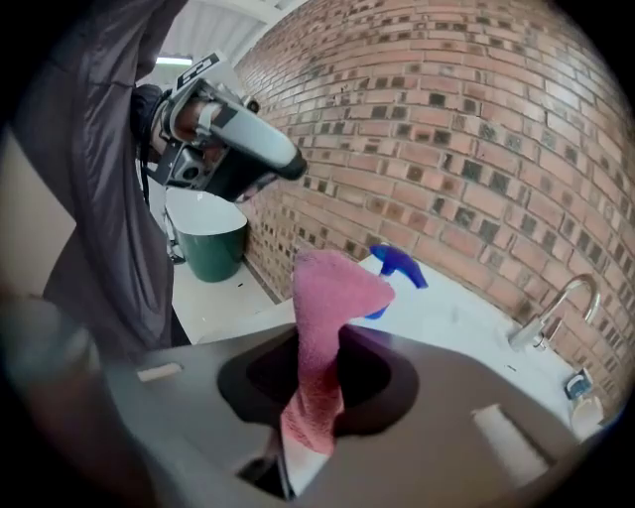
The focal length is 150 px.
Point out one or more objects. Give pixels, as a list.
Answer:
- blue pump (399, 267)

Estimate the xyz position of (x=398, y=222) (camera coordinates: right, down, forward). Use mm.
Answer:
(242, -86, 427)

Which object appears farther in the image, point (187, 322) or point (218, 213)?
point (218, 213)

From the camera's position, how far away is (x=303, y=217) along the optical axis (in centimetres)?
72.5

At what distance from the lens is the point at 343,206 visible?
55.3 centimetres

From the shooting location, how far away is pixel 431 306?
312 mm

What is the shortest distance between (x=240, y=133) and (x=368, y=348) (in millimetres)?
164

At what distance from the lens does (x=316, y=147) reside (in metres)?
0.574

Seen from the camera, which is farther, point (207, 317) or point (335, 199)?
point (207, 317)

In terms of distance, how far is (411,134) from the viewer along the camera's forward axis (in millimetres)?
329

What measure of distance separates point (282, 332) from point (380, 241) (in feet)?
1.520

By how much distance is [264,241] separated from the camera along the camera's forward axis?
42.38 inches

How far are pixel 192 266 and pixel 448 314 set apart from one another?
5.371 ft

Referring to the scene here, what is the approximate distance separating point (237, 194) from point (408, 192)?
0.434 meters

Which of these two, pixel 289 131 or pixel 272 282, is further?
pixel 272 282

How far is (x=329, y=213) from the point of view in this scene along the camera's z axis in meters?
0.605

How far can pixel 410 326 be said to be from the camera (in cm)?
25.4

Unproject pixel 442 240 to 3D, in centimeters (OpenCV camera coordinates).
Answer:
(33.8, -2.8, 34.8)
